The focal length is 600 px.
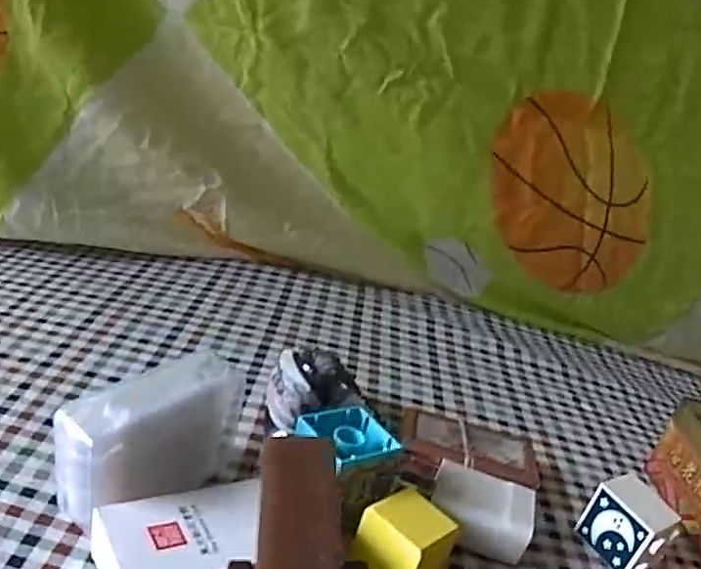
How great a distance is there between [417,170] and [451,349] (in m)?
0.14

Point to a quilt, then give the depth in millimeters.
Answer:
(413, 56), 410 millimeters

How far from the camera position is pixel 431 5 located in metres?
0.40

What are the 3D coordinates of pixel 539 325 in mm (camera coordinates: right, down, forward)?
(170, 31, 521)

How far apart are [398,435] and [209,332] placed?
0.15 metres

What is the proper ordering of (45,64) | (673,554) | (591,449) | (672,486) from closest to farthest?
(673,554) < (672,486) < (591,449) < (45,64)

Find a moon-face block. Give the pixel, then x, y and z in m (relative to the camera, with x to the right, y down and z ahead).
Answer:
(623,530), at (0.132, 0.108, 0.244)

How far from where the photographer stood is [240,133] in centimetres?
44.7

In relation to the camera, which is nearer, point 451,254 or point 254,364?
point 254,364

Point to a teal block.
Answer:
(349,437)

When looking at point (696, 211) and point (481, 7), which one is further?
point (696, 211)

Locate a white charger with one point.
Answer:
[486, 510]

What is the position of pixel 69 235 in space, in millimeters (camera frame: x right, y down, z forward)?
(-219, -48, 440)

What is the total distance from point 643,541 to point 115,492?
23.0 cm

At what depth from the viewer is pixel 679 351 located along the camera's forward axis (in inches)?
20.28

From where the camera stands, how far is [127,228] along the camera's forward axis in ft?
1.49

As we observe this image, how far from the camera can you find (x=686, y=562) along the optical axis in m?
0.26

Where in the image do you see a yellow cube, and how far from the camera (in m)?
(405, 542), 0.199 m

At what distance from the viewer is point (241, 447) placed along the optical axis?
271mm

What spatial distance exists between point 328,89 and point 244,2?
0.09 meters

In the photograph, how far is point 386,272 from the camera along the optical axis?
1.660 ft

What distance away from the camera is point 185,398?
0.21 m

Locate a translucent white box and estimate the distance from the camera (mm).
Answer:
(144, 437), 197 mm
